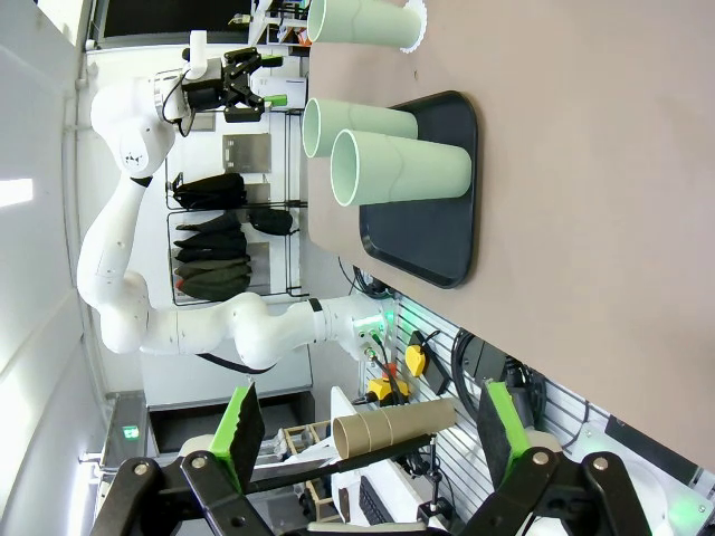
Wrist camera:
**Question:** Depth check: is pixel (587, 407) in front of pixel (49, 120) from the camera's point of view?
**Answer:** yes

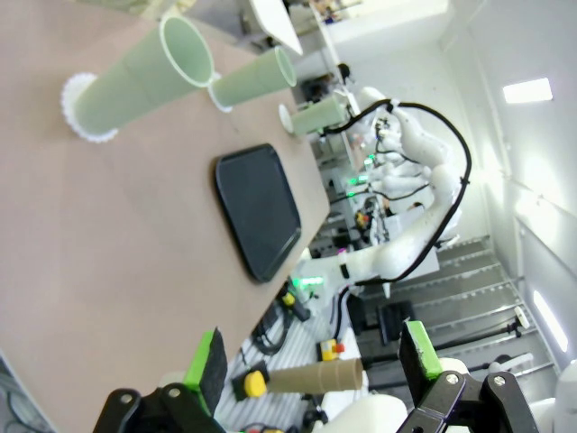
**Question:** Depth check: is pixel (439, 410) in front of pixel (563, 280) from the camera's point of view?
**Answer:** yes

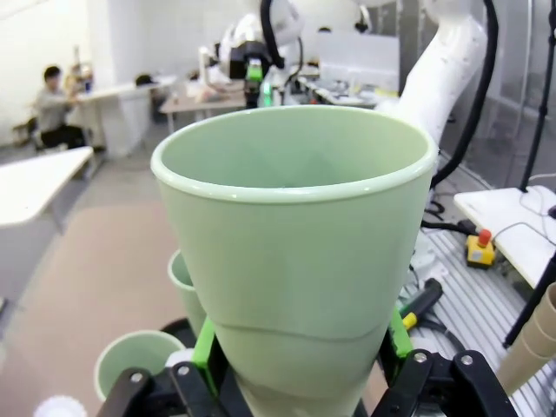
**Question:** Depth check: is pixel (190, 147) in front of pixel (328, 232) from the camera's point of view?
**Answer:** no

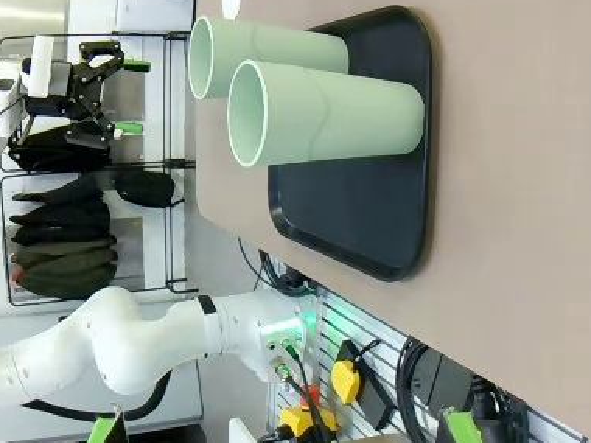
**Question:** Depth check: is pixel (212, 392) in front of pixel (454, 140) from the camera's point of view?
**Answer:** no

